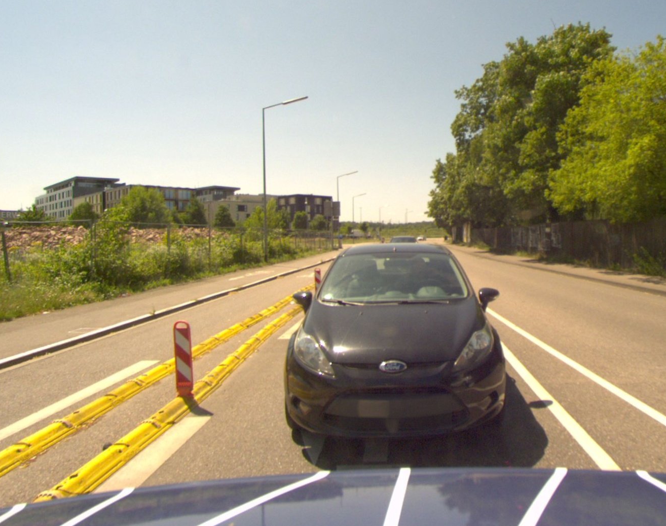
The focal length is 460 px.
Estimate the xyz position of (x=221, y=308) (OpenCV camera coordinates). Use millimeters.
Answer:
(-2538, 1062, 11731)

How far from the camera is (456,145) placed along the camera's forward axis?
35.8 metres

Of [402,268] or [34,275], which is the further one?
[34,275]

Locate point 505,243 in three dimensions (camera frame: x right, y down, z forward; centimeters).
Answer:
(1388, -150, 3498)

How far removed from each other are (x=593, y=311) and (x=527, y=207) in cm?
1873

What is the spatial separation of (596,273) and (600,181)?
16.1 feet

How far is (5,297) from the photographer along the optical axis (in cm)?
1270

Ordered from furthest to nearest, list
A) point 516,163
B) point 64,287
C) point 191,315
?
point 516,163 → point 64,287 → point 191,315

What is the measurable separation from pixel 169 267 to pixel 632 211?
50.6ft

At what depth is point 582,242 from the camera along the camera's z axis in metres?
20.1

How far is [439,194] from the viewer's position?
59.9m

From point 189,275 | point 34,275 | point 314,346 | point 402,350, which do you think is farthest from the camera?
point 189,275

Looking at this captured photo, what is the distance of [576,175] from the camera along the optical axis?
16.4 meters

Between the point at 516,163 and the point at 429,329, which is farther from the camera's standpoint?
the point at 516,163

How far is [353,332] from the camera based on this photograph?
3.62 meters

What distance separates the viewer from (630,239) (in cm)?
1618

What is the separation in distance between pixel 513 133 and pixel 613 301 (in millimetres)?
15435

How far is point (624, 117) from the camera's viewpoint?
12948 mm

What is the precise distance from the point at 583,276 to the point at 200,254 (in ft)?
48.3

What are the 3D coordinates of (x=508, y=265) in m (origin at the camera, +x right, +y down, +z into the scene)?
(9.21, 0.16, 22.79)

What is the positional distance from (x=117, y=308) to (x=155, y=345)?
172 inches

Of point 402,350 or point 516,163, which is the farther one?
point 516,163

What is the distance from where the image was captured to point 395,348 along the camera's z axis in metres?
3.20
